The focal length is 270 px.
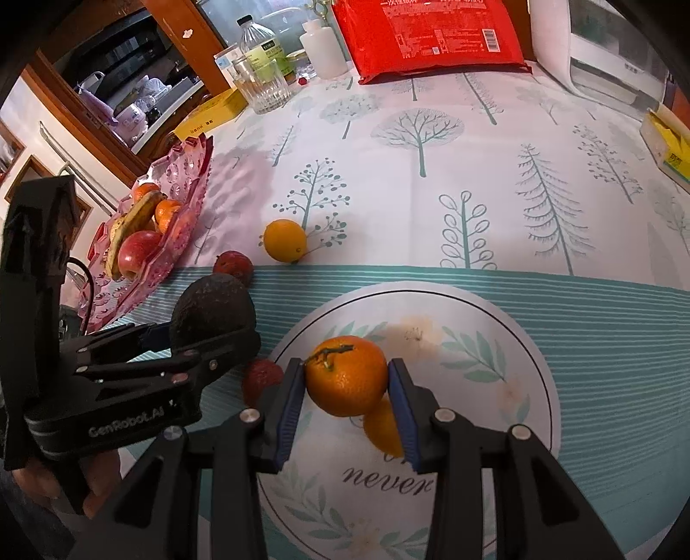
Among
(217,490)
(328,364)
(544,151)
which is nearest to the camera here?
(217,490)

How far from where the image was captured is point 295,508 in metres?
0.131

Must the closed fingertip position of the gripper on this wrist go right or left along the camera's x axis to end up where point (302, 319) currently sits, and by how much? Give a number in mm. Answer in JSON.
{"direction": "left", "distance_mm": 32}

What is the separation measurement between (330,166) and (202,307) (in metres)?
0.181

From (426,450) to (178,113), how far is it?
5.728 ft

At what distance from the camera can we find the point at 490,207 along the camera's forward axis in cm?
17.2

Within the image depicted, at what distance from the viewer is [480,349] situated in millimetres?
139

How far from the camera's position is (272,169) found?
0.271 m

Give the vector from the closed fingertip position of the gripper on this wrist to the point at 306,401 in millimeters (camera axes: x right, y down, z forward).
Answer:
(-27, 31, 30)

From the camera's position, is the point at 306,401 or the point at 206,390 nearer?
the point at 306,401

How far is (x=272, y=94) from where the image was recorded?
341mm

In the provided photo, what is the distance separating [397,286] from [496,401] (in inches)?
3.81

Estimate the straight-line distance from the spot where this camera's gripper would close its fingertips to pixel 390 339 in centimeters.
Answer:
4.1

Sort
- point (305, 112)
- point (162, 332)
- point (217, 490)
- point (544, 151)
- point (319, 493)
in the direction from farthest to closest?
point (305, 112) → point (544, 151) → point (162, 332) → point (319, 493) → point (217, 490)

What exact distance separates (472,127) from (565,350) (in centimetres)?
23.1

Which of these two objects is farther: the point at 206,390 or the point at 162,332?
the point at 206,390

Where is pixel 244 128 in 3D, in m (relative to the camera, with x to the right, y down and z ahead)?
(-0.177, -0.292, 0.365)

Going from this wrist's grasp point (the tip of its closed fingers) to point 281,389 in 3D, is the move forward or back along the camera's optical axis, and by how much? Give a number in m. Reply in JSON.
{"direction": "back", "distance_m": 0.035}

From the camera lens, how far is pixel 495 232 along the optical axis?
16.3cm

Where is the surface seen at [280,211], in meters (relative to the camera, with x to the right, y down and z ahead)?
(-0.062, -0.081, 0.235)

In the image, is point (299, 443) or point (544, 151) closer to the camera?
point (299, 443)

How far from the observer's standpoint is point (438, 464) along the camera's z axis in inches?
2.56

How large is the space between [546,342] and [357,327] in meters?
0.123

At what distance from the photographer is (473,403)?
0.424 ft

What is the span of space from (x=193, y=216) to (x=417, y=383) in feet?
0.772

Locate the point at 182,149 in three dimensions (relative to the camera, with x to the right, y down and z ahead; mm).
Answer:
(-226, -205, 271)

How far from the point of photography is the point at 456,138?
0.210m
